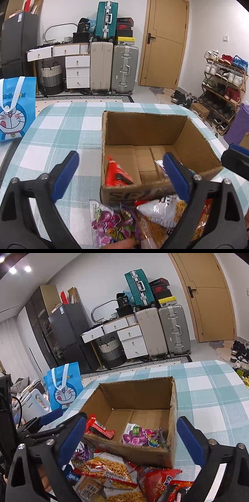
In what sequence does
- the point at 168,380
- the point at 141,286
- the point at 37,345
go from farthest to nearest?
the point at 37,345 → the point at 141,286 → the point at 168,380

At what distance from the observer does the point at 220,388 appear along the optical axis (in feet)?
0.865

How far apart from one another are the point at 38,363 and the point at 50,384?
3059 mm

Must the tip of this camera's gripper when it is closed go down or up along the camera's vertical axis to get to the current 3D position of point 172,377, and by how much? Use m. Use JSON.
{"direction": "up", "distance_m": 0.046}

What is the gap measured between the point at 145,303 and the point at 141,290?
21.2 cm

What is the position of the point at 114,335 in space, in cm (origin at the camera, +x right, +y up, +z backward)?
(-21.0, 83.2, -224.2)

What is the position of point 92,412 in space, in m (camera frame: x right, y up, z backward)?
(-0.080, -0.087, -0.276)

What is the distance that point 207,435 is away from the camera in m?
0.178

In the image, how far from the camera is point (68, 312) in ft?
5.629

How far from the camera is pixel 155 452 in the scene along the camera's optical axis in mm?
116

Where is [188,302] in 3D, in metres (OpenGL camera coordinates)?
(1.050, 1.317, -1.497)

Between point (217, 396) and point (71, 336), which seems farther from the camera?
point (71, 336)

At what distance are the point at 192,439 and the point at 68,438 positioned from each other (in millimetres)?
95

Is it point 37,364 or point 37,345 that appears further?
point 37,364

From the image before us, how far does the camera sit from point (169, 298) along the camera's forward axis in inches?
51.23

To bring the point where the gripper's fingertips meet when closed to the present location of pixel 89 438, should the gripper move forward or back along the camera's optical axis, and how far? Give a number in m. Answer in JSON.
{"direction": "forward", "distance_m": 0.047}

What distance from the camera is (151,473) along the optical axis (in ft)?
0.390

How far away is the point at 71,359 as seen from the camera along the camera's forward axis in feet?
7.169

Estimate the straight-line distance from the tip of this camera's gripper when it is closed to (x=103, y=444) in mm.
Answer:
83

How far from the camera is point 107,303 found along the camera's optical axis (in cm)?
183.5

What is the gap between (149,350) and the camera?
1716 millimetres

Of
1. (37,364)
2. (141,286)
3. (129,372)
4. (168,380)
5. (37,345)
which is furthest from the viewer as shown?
(37,364)

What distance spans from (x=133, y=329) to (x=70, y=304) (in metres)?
1.355

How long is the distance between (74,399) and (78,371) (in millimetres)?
162

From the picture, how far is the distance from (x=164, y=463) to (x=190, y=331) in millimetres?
2205

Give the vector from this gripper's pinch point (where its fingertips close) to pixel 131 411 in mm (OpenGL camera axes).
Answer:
(10, -50, -193)

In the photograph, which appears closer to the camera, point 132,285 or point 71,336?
point 132,285
